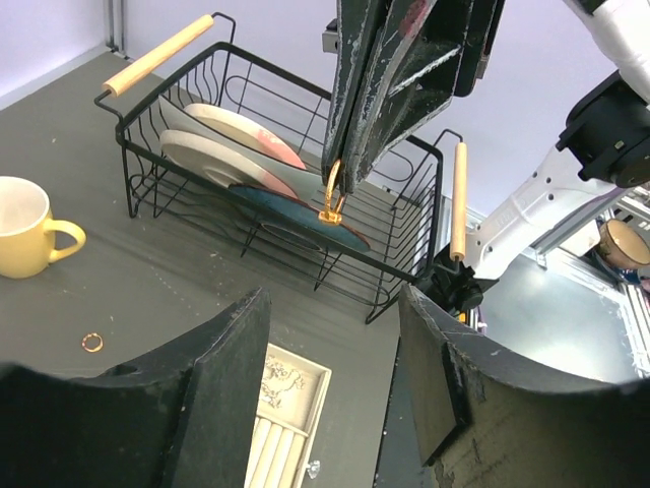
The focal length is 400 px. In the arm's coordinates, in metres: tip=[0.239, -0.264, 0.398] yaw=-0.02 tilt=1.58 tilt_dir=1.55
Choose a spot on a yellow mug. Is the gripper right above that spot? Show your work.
Yellow mug: pixel (33, 248)
Going straight down, the gripper lands at: (218, 480)
Error right in the picture ≈ -0.247 m
Error up in the picture ≈ 0.192 m
Picture right, in the arm's axes = (cos(yaw), sin(yaw)) = (cos(-0.02), sin(-0.02)) = (1.000, -0.020)
Picture up, in the arm's axes = (-sin(yaw), cos(yaw)) = (0.020, 1.000)
Move = error right × picture right + error up × picture up = -0.247 × (1.000, -0.020) + 0.192 × (0.020, 1.000) = (-0.243, 0.197) m
New position = tip + move = (0.239, -0.264) + (-0.243, 0.197) = (-0.004, -0.067) m
Length of the move = √((-0.243)² + 0.197²) = 0.313 m
Lined up (within 0.02 m)? 0.313 ≥ 0.02, so no
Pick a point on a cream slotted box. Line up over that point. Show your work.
Cream slotted box: pixel (295, 381)
Going straight down, the gripper lands at: (218, 480)
Error right in the picture ≈ 0.076 m
Error up in the picture ≈ 0.118 m
Picture right, in the arm's axes = (cos(yaw), sin(yaw)) = (cos(-0.02), sin(-0.02)) = (1.000, -0.020)
Picture up, in the arm's axes = (-sin(yaw), cos(yaw)) = (0.020, 1.000)
Move = error right × picture right + error up × picture up = 0.076 × (1.000, -0.020) + 0.118 × (0.020, 1.000) = (0.078, 0.116) m
New position = tip + move = (0.239, -0.264) + (0.078, 0.116) = (0.317, -0.148) m
Length of the move = √(0.078² + 0.116²) = 0.140 m
Lined up before the move (within 0.02 m)? 0.140 ≥ 0.02, so no
